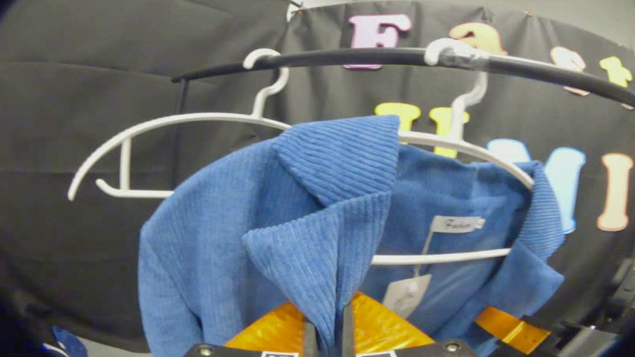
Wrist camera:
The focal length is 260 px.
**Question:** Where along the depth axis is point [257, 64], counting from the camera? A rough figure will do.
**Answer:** Approximately 26 cm.

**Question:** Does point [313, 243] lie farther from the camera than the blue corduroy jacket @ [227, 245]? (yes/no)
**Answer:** No.

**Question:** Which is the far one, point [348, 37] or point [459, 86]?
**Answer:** Point [348, 37], it's more distant.

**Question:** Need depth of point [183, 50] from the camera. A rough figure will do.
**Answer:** The depth is 77 cm.

